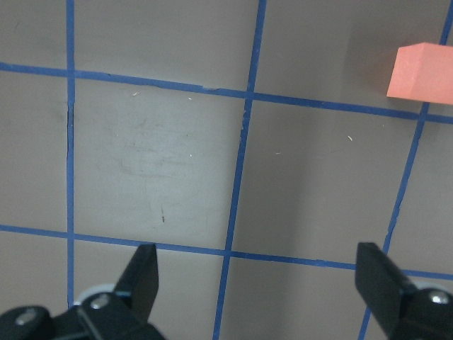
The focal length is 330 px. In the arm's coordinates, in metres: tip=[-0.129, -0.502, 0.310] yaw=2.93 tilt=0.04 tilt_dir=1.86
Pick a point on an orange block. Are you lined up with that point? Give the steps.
Orange block: at (422, 76)
Spot straight below the gripper: (241, 142)
Gap right in the image ≈ 0.209 m
Gap up in the image ≈ 0.084 m
Image right, in the arm's axes = (cos(yaw), sin(yaw)) = (cos(2.93), sin(2.93)) = (-0.978, 0.210)
Image up, in the arm's axes = (-sin(yaw), cos(yaw)) = (-0.210, -0.978)
Move = gap right × image right + gap up × image up = 0.209 × (-0.978, 0.210) + 0.084 × (-0.210, -0.978) = (-0.222, -0.038) m
Goal = tip + move = (-0.129, -0.502) + (-0.222, -0.038) = (-0.351, -0.540) m
Distance to move = √((-0.222)² + (-0.038)²) = 0.225 m
Lined up (within 0.02 m)? 0.225 ≥ 0.02, so no
